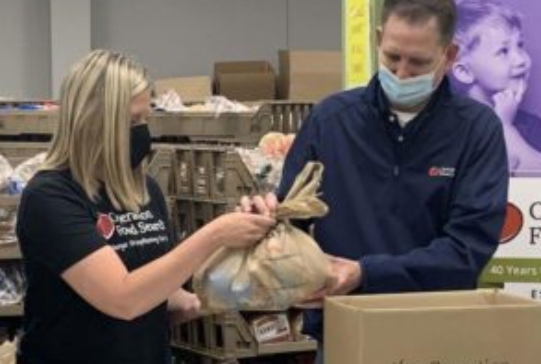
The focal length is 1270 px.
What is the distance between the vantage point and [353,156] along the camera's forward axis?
8.62 ft

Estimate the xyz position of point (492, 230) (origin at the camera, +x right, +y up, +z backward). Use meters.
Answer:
(0.46, -0.10, -2.60)

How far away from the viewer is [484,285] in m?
3.55

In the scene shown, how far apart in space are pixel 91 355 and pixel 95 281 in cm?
22

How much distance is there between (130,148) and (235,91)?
6.77 metres

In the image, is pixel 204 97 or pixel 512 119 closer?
pixel 512 119

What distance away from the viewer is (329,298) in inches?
94.0

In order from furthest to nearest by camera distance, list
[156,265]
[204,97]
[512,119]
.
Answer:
[204,97] > [512,119] > [156,265]

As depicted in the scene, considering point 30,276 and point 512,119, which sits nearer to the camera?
point 30,276

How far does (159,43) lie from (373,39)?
7964mm

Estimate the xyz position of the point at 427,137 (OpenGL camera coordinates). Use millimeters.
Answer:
(326, 92, -2631)

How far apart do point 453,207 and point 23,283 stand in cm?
178

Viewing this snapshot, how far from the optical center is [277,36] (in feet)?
39.2

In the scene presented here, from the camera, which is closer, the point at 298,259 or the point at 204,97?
the point at 298,259

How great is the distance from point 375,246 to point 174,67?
362 inches

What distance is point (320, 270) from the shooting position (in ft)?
7.70

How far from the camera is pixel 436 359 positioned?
2.23 metres

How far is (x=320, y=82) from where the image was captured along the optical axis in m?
8.70

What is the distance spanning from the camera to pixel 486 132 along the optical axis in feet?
8.69

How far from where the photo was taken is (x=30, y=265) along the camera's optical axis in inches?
96.0

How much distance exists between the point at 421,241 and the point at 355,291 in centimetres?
21

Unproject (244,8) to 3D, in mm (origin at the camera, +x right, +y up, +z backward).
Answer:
(-239, 1611, -11872)

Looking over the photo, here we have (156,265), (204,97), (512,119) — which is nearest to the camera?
(156,265)
